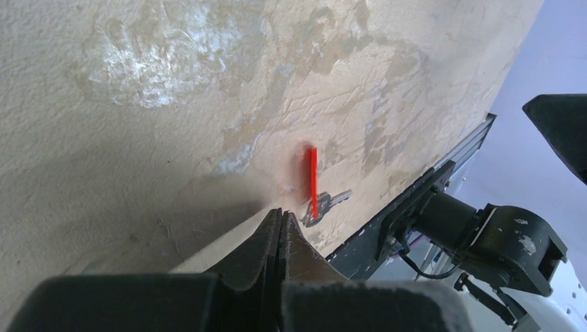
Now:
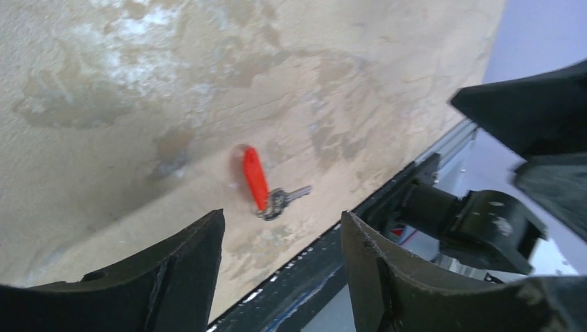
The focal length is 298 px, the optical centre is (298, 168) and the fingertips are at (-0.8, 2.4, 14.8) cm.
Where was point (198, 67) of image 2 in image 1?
[287, 42]
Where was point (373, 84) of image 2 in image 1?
[426, 85]
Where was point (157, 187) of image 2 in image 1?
[214, 188]
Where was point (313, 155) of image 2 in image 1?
[361, 157]
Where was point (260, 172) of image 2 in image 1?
[314, 173]
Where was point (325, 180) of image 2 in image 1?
[364, 184]
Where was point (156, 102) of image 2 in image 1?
[235, 81]
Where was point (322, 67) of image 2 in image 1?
[393, 59]
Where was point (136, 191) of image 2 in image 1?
[190, 192]
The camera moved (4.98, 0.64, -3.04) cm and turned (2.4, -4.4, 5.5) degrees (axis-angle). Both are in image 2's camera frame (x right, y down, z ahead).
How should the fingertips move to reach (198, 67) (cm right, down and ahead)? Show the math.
In image 1: (287, 42)
Lens distortion: small
Corrected for the turn = (287, 42) rotated by (-2.4, 4.4, -5.5) degrees = (299, 57)
Shift in x = 299 - 198 = 101 px
Pixels from centre = 299 - 298 = 1 px
Depth = (focal length · move right - pixels from centre · move ahead) / shift = (298 · 4.98 - 1 · (-3.04)) / 101 = (1484.04 - (-3.04)) / 101 = 1487.08 / 101 = 14.7 cm
Right of the camera = (x - centre x) · depth / focal length = (198 - 298) · 14.7 / 298 = -4.9 cm
Down from the camera = (y - centre y) · depth / focal length = (67 - 168) · 14.7 / 298 = -5.0 cm
From the fingertips = (right, down, depth) - fingertips = (-4.9, -5.0, 14.7) - (-0.8, 2.4, 14.8) = (-4.1, -7.4, -0.1) cm
Would closing now pinch that exact spot? no
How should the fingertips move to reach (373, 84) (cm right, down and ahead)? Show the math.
In image 1: (426, 85)
Lens distortion: small
Corrected for the turn = (426, 85) rotated by (-2.4, 4.4, -5.5) degrees = (444, 82)
Shift in x = 444 - 373 = 71 px
Pixels from centre = 444 - 298 = 146 px
Depth = (focal length · move right - pixels from centre · move ahead) / shift = (298 · 4.98 - 146 · (-3.04)) / 71 = (1484.04 - (-443.84)) / 71 = 1927.88 / 71 = 27.2 cm
Right of the camera = (x - centre x) · depth / focal length = (373 - 298) · 27.2 / 298 = 6.8 cm
Down from the camera = (y - centre y) · depth / focal length = (84 - 168) · 27.2 / 298 = -7.7 cm
From the fingertips = (right, down, depth) - fingertips = (6.8, -7.7, 27.2) - (-0.8, 2.4, 14.8) = (7.6, -10.1, 12.4) cm
Would closing now pinch that exact spot? no
